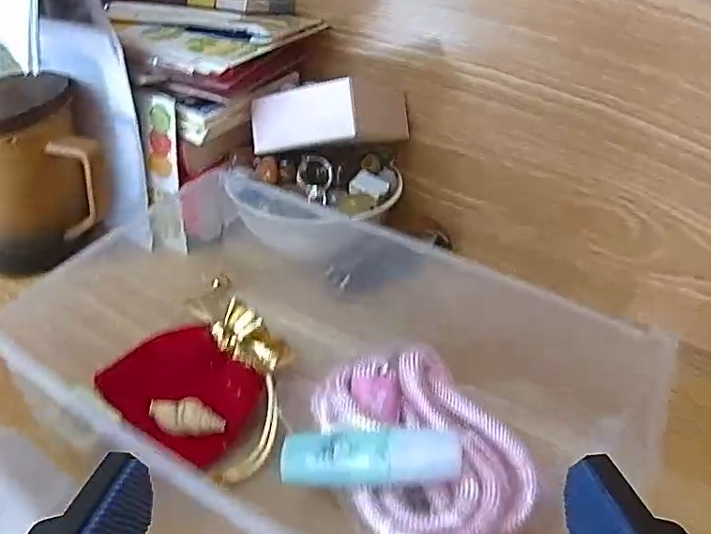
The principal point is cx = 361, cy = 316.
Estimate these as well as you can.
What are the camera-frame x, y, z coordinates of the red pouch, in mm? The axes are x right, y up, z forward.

-84, -38, 260

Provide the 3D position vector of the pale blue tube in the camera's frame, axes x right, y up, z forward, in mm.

3, -58, 221

